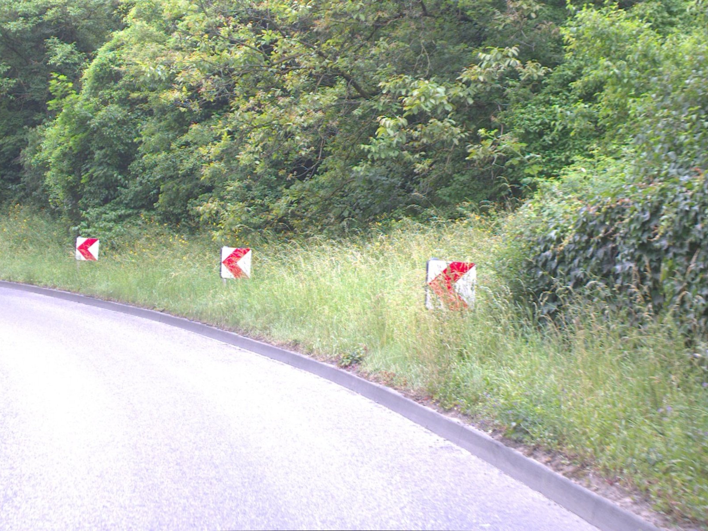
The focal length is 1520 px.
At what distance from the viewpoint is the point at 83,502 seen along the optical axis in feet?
28.8

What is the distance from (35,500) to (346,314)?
9.61 meters

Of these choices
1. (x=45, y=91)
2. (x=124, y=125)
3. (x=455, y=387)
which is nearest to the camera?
(x=455, y=387)

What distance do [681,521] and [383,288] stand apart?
31.1 feet

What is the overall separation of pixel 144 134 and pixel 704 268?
29.5 meters

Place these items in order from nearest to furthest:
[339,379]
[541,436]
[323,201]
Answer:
[541,436] → [339,379] → [323,201]

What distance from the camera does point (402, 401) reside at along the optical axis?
13244 millimetres

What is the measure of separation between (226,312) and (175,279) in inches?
196

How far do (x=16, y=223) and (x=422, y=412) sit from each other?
108ft

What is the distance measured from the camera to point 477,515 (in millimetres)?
8564

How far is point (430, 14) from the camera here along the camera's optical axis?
26780 millimetres

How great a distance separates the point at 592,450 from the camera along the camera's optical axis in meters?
8.84

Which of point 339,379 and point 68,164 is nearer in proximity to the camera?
point 339,379

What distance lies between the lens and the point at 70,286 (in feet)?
110

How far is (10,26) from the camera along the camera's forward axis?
44.8m

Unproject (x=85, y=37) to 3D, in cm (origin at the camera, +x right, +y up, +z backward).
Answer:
(-828, 697, -4665)

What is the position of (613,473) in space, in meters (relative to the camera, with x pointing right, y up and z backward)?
(1.45, -1.15, -8.47)

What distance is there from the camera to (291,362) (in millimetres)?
18239

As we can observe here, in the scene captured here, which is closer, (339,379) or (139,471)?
(139,471)

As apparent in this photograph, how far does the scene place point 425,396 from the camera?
42.4 ft

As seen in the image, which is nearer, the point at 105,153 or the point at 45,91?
the point at 105,153

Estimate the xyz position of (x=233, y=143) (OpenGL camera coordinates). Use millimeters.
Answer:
(-2304, 2319, -28898)

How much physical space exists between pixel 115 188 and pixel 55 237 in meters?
3.64
